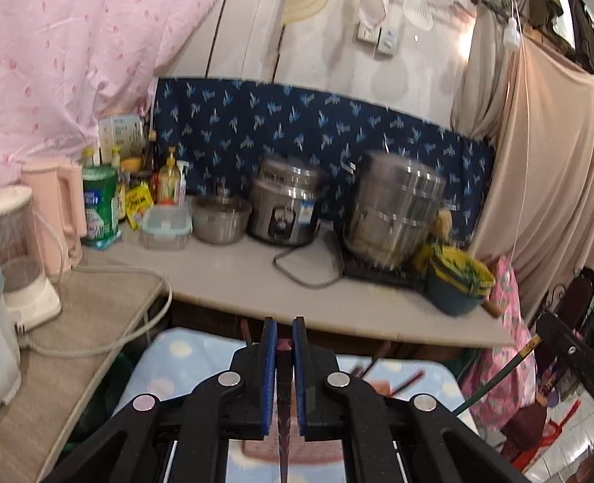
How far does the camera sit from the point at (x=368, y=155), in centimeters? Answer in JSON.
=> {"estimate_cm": 77.2}
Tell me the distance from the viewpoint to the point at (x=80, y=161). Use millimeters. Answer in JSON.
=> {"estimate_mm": 653}
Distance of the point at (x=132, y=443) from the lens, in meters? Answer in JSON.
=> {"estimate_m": 0.042}
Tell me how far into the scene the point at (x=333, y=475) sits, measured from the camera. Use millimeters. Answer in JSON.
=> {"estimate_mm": 312}
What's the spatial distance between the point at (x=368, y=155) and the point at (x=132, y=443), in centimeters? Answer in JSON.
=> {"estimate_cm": 82.5}
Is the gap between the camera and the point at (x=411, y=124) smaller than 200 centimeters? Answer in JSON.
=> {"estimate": true}
